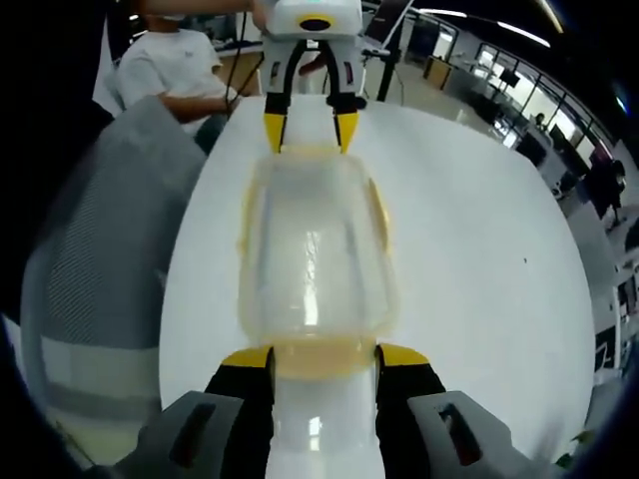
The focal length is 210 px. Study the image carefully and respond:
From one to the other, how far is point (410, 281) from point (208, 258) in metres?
0.246

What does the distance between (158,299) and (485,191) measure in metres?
0.620

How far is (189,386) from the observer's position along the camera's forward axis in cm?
15.7

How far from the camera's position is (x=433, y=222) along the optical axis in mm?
286

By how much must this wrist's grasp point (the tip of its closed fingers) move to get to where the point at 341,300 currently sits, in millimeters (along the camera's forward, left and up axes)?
(42, -4, 10)

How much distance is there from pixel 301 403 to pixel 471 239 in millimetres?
328

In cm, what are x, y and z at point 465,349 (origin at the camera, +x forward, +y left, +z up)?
(19.9, -18.0, -13.1)

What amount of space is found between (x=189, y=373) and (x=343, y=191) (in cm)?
26.5

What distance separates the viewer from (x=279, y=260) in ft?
0.591

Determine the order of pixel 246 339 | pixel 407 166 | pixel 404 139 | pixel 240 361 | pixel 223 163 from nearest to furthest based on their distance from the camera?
pixel 240 361 < pixel 246 339 < pixel 223 163 < pixel 407 166 < pixel 404 139

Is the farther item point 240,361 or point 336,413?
point 336,413

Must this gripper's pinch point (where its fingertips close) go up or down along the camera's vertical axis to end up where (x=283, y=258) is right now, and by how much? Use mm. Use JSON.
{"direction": "up", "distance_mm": 44}

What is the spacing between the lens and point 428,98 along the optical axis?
2567 mm

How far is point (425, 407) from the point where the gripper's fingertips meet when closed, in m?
0.082

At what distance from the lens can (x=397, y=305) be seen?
0.729ft

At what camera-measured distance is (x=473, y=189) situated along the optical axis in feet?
1.129

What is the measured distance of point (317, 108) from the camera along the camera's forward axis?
42.1 cm

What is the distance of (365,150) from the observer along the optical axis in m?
0.350

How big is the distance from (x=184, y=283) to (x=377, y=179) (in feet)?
1.020

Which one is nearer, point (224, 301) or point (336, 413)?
point (336, 413)

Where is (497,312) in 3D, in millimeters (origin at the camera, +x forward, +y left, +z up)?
(224, -259, -100)

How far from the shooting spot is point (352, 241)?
198 mm

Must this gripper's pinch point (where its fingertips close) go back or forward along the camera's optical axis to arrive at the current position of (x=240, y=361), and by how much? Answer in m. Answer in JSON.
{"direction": "back", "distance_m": 0.044}

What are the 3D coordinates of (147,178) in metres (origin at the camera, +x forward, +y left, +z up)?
(0.199, 0.236, 0.091)

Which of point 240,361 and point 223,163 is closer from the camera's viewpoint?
point 240,361

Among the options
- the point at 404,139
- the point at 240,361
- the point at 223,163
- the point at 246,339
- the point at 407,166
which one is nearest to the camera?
the point at 240,361

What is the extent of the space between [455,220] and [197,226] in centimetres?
38.7
